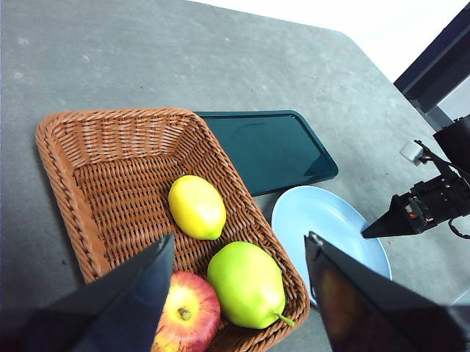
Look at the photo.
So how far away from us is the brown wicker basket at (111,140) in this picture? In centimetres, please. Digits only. 39.2
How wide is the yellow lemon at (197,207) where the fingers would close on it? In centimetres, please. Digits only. 6.0
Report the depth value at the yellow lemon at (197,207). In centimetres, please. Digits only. 34.9
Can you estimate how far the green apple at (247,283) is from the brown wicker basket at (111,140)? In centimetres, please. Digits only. 22.9
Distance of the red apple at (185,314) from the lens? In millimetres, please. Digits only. 266
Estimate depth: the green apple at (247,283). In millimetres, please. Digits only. 303
